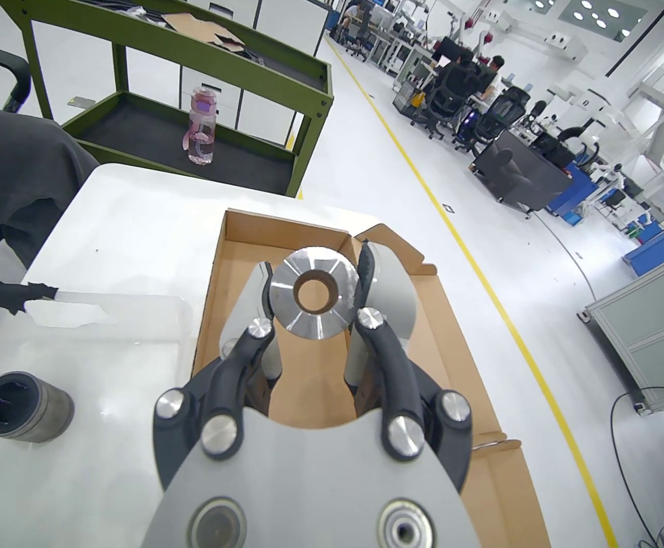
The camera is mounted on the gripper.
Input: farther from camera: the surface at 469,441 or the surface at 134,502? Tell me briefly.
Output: The surface at 134,502, by depth.
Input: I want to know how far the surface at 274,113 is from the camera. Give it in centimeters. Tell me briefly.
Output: Maybe 167.9 cm.
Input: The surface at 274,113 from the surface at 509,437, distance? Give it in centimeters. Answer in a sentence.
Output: I'd say 232.8 cm.
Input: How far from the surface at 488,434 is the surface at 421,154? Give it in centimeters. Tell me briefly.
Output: Close to 321.7 cm.
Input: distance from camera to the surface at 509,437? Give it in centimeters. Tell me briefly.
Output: About 116.4 cm from the camera.
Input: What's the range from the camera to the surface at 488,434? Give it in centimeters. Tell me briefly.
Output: Close to 39.4 cm.
